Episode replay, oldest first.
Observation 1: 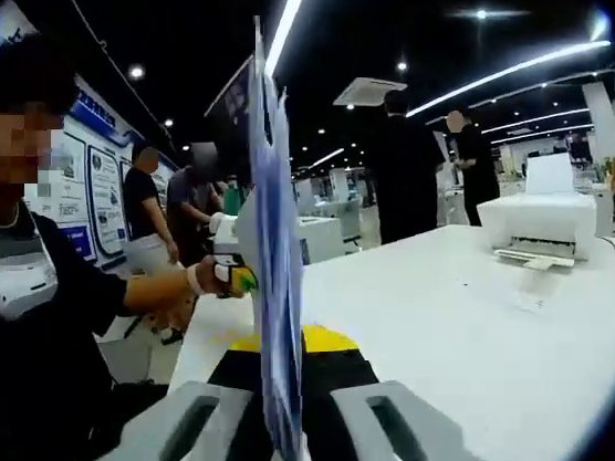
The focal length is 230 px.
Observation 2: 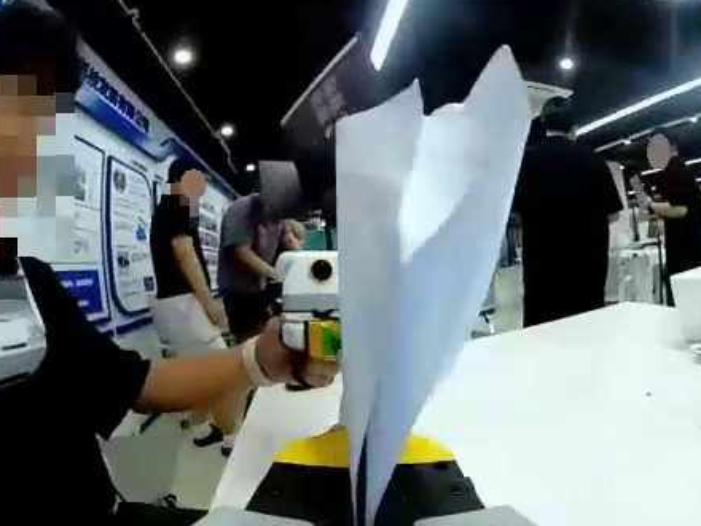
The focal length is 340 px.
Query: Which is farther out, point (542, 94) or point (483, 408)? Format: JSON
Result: {"result": "point (542, 94)"}
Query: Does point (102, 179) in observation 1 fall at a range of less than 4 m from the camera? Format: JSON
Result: {"result": true}
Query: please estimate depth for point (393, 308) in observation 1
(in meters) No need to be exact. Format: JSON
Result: {"result_m": 0.4}
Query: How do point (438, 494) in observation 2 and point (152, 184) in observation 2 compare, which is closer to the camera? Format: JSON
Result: {"result": "point (438, 494) in observation 2"}
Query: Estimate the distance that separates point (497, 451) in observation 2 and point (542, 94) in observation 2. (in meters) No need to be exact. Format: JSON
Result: {"result_m": 3.5}
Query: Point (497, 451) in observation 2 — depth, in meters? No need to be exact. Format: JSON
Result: {"result_m": 0.3}
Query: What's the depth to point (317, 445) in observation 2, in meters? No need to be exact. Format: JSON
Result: {"result_m": 0.1}
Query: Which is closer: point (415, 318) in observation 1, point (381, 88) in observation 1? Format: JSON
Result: {"result": "point (415, 318) in observation 1"}
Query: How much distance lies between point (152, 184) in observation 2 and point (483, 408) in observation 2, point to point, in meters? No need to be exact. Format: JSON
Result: {"result_m": 2.9}
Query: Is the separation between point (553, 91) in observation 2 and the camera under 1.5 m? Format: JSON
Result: {"result": false}
